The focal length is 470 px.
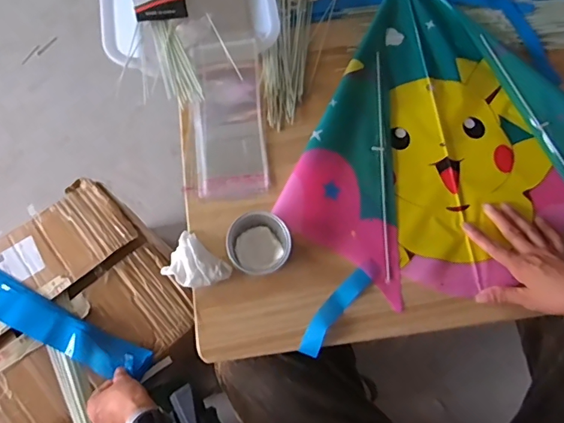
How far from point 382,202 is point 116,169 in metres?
0.817

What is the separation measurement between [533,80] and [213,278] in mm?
593

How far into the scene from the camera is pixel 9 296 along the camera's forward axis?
0.767 meters

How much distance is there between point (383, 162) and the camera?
704 mm

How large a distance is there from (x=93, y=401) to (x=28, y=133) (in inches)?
35.44

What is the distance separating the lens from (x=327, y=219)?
653 mm

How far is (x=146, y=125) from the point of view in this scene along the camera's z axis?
1280 mm

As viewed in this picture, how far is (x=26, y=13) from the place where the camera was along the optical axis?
1431 millimetres

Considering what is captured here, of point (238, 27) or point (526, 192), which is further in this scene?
point (238, 27)

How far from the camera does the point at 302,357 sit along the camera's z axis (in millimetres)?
611

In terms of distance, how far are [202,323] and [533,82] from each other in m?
0.632

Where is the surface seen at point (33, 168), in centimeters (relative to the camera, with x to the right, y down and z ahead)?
(-66.2, -11.6, 122.4)

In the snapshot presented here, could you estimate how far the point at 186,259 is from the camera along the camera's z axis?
59.2 cm

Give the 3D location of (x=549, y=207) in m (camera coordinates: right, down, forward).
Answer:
(0.392, -0.007, 0.705)

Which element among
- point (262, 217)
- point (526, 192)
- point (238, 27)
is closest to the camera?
point (262, 217)

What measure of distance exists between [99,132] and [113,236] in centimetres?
55.7

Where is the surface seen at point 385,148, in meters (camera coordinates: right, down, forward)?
(0.154, -0.095, 0.710)

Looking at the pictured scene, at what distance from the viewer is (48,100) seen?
131.1 cm

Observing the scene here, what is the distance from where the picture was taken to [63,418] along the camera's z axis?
718mm

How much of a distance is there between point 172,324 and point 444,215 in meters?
0.473

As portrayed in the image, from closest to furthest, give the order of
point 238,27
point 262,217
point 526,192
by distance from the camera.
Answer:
point 262,217, point 526,192, point 238,27

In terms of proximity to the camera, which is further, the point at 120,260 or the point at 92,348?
the point at 120,260

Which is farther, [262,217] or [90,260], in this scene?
[90,260]
